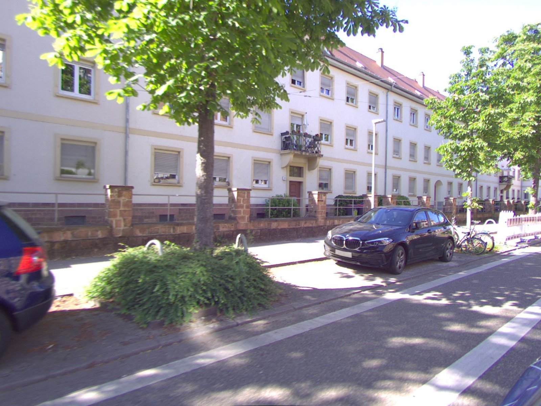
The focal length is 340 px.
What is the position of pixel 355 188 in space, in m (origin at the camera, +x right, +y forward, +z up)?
(6.15, 24.15, 0.98)

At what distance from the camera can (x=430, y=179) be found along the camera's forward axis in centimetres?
3176

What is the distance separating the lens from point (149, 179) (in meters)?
14.6

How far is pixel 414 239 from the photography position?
756cm

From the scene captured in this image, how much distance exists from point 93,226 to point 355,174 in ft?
64.1

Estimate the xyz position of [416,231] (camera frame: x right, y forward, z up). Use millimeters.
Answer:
(3334, 7656, -633)

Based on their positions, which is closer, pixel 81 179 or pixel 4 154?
pixel 4 154

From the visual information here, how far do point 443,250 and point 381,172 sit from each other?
1799 centimetres

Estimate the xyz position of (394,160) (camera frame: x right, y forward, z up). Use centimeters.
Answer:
(1008, 2730, 331)

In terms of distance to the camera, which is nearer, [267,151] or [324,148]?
[267,151]

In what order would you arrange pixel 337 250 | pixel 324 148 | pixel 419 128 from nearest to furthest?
pixel 337 250 < pixel 324 148 < pixel 419 128

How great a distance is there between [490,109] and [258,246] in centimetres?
825

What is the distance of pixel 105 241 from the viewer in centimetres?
784

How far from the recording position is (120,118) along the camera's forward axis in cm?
1378

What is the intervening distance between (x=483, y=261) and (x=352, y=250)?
4.40 metres

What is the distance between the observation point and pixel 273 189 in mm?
19080

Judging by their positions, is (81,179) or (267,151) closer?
(81,179)

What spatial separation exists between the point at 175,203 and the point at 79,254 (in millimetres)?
7919

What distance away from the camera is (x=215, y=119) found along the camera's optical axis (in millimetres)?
5306

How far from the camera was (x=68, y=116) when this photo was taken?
495 inches

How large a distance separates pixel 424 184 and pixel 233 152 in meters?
20.9

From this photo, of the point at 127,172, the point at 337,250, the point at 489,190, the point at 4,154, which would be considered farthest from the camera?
the point at 489,190

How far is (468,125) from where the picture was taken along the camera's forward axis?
12.0 metres
